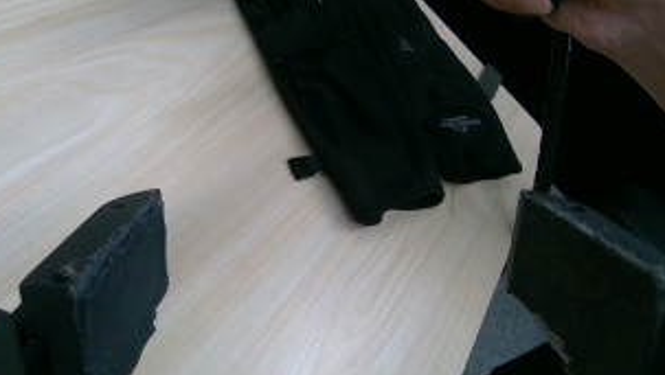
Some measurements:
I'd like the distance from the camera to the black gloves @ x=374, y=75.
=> 325mm
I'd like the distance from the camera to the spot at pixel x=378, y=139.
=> 299mm
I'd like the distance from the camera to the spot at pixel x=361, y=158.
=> 280mm
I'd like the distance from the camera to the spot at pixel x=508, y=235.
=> 351mm
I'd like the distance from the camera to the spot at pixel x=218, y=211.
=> 230mm
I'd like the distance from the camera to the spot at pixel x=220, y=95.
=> 264mm
